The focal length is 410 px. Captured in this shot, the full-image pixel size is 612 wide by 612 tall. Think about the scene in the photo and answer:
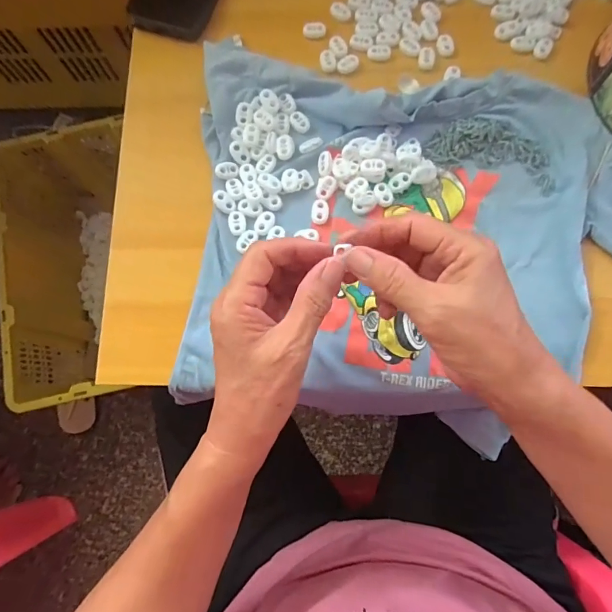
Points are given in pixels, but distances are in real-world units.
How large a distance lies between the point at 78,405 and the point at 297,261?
77.3cm

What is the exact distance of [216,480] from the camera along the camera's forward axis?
23.9 centimetres

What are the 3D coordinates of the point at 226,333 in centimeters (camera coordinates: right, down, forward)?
(-4.6, 1.6, 23.9)

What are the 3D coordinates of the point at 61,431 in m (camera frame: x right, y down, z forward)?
(-0.502, 0.257, 0.845)

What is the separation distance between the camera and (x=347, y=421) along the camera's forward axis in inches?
33.34

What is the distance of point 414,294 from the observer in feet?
0.757

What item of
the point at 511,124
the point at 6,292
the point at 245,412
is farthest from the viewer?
the point at 6,292

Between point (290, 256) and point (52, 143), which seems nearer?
point (290, 256)

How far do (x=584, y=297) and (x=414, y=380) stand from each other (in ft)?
0.502

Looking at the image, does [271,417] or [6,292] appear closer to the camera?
[271,417]

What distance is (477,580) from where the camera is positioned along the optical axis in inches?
12.69

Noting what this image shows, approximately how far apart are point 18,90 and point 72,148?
59.2 cm

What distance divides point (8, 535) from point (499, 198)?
2.905 feet

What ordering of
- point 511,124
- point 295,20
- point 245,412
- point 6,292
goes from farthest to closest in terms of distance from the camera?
point 6,292, point 295,20, point 511,124, point 245,412

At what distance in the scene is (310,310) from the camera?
0.797ft

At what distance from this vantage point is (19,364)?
2.150 ft

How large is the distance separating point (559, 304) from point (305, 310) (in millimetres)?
232

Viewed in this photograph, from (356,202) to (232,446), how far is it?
0.757 ft

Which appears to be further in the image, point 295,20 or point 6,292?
point 6,292

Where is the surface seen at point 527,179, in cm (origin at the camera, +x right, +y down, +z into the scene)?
(19.8, -11.3, 36.9)

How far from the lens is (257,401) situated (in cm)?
23.6

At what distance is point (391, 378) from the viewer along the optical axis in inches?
13.27

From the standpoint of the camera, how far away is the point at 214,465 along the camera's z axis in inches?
9.44
